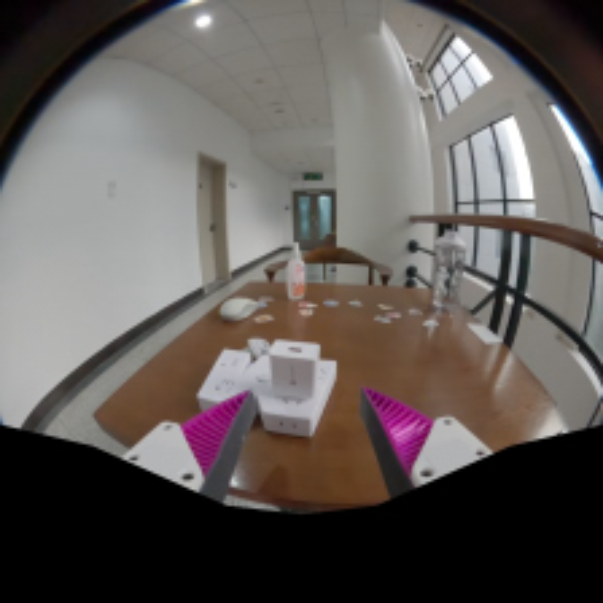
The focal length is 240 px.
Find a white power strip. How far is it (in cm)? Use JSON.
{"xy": [273, 402], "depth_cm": 22.0}
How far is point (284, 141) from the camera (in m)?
4.334
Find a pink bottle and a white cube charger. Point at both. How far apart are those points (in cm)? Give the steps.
Pink bottle: at (297, 278), depth: about 59.4 cm
White cube charger: at (294, 362), depth: about 20.5 cm
Offset across the image: about 11.0 cm
Depth offset = 59.4 - 20.5 = 38.9 cm
Distance = sqrt(offset across the image^2 + depth offset^2) = sqrt(11.0^2 + 38.9^2) = 40.4 cm
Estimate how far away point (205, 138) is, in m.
2.723
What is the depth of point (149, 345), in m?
1.837
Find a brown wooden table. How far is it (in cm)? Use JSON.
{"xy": [324, 464], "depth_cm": 17.4}
